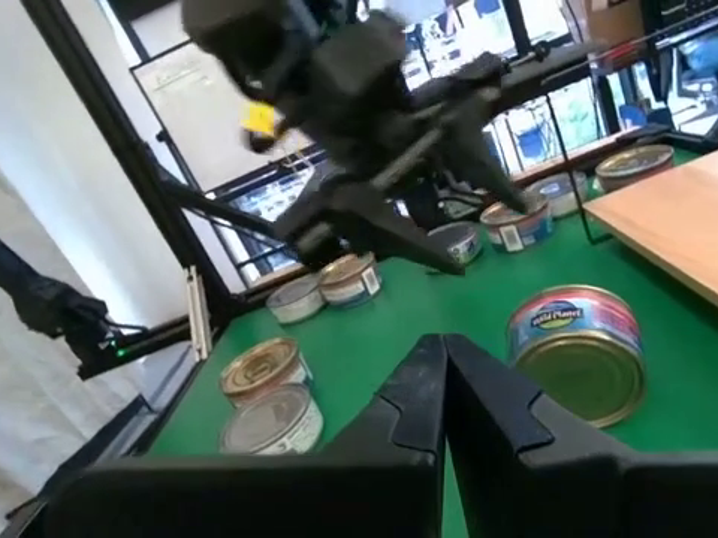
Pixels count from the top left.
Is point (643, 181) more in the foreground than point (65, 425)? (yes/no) Yes
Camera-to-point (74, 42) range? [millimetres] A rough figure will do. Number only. 650
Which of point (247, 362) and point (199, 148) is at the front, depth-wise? point (247, 362)
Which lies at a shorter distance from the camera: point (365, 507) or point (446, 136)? point (365, 507)
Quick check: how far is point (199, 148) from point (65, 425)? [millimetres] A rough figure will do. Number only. 1756
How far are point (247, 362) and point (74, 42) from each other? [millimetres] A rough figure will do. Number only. 481
